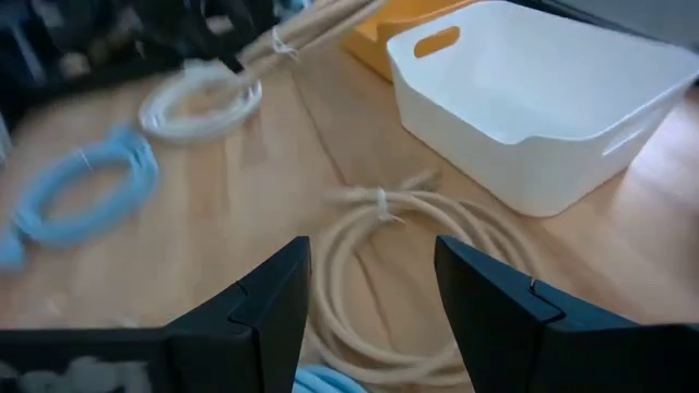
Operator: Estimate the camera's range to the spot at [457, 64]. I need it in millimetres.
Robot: 372 millimetres
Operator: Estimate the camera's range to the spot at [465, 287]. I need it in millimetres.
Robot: 93 millimetres
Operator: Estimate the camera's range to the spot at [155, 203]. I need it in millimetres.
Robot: 337 millimetres
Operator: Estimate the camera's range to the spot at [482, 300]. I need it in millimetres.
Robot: 84 millimetres
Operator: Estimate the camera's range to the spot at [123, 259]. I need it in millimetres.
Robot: 294 millimetres
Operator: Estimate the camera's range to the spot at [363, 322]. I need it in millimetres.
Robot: 228 millimetres
